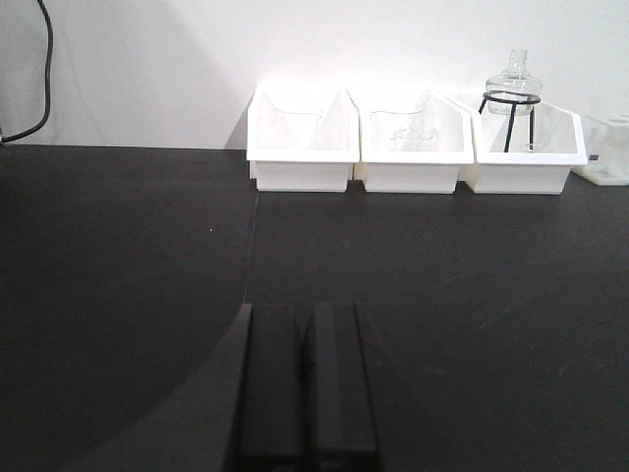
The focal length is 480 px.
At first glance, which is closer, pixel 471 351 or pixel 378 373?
pixel 378 373

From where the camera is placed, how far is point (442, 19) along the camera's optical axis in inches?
31.55

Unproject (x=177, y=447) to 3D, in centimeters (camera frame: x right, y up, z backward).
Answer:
(-1.7, -3.1, -6.5)

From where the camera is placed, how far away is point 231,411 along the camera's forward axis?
0.245 ft

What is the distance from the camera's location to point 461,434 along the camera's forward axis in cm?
31.9

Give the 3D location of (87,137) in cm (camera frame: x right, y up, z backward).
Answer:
(-38.0, 13.8, -86.6)

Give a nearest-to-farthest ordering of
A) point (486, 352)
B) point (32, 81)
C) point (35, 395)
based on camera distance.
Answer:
point (35, 395) < point (486, 352) < point (32, 81)

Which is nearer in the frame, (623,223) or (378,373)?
(378,373)

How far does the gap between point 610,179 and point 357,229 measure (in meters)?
0.453

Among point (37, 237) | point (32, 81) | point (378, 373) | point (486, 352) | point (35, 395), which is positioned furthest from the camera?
point (32, 81)

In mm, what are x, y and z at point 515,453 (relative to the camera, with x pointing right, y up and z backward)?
(133, -150, -308)

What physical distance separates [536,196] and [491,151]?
0.295ft

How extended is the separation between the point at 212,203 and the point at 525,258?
1.278 feet

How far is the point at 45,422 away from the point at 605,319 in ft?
1.498

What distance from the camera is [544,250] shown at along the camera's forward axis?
557 mm

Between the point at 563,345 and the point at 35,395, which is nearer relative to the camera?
the point at 35,395

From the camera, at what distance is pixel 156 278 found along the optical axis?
1.565ft

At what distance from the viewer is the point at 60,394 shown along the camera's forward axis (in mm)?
339

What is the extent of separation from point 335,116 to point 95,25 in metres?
0.414

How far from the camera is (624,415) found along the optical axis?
337 mm

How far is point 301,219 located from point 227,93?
0.340m

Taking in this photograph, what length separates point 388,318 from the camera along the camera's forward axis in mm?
431

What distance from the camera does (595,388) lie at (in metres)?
0.360
